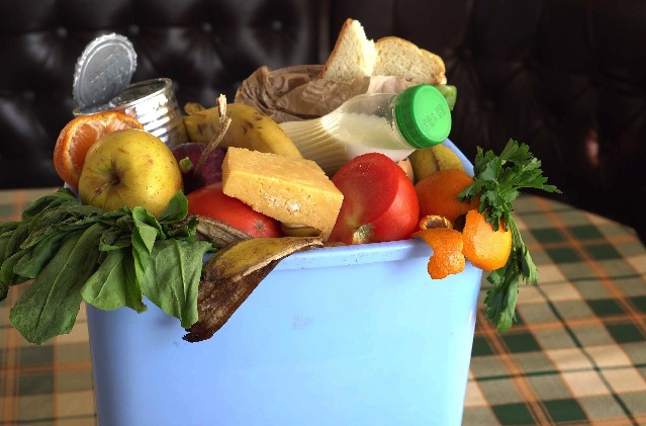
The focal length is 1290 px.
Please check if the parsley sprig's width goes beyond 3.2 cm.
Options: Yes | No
Yes
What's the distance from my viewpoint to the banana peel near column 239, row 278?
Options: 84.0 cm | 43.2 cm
84.0 cm
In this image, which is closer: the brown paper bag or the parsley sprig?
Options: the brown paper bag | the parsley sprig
the parsley sprig
